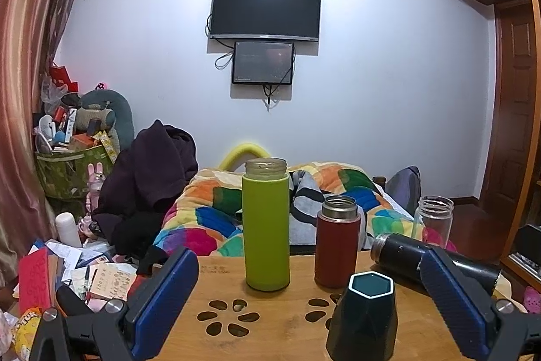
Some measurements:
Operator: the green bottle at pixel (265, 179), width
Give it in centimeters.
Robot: 6.0 centimeters
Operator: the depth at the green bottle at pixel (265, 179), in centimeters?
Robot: 32.0 centimeters
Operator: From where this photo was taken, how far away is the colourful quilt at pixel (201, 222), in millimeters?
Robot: 729 millimeters
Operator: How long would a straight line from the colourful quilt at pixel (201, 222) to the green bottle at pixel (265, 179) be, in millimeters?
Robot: 505 millimeters
